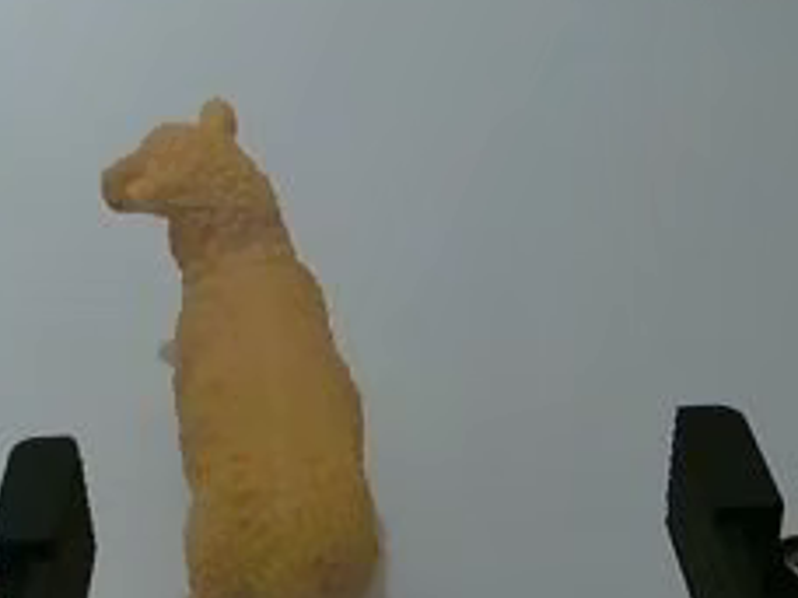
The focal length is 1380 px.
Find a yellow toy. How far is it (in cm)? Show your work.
Location: (285, 536)
Edges: (179, 439), (358, 404)
Size in the image = sqrt((358 - 179)^2 + (439 - 404)^2) = 182 px
Actual size ≈ 2.7 cm
Depth = focal length * actual size / size in the image = 1380 * 2.7 / 182 = 20.5 cm
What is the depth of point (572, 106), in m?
0.345
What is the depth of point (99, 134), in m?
0.325
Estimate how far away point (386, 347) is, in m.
0.285
